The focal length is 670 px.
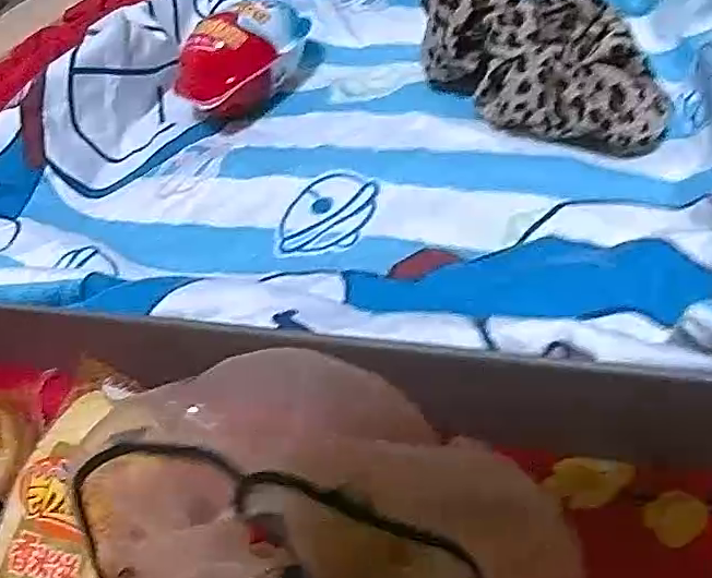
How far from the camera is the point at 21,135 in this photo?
273 mm

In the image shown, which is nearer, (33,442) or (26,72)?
(33,442)

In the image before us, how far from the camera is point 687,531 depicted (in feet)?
0.41

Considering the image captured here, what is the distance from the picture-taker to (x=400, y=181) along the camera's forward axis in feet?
0.76

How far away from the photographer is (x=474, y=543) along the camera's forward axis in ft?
0.28

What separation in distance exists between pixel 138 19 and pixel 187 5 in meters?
0.04

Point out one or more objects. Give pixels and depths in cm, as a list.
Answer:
- rolls (39, 563): 14.3 cm
- tray (547, 399): 13.5 cm

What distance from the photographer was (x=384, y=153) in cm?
24.6

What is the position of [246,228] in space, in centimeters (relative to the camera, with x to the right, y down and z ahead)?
(-4.0, -2.2, 23.8)

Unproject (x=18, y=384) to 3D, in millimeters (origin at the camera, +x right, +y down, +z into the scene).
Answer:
(-124, 28, 218)

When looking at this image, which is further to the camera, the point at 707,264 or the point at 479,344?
the point at 707,264

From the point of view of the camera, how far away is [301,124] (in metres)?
0.28

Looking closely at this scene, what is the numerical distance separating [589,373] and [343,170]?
145 mm

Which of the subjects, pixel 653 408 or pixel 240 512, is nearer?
pixel 240 512

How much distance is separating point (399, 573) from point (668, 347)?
0.07 meters

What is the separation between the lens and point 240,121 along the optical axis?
298 mm

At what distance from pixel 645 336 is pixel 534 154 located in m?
0.11

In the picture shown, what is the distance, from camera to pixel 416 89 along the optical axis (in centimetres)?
27.3
